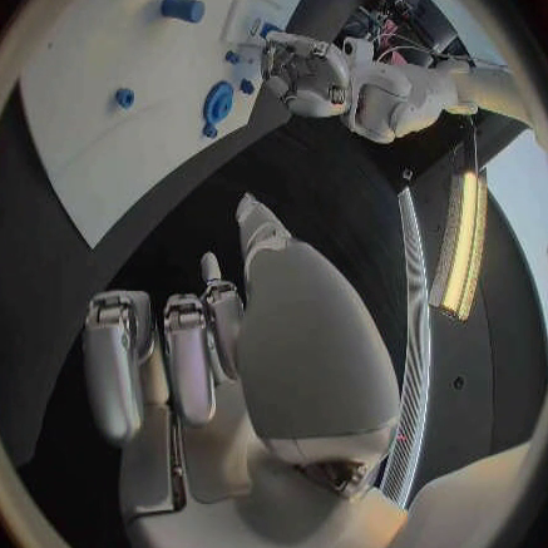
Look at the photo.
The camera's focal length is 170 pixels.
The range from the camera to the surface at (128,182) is 15.0 cm.
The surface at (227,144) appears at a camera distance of 35.4 cm.
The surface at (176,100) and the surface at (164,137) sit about 4.3 cm from each other.
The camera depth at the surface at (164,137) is 16.6 cm.
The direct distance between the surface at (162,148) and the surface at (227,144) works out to 21.6 cm.
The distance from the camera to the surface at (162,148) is 17.5 cm.
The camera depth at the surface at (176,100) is 14.2 cm.
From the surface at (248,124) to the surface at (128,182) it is 33.5 cm.
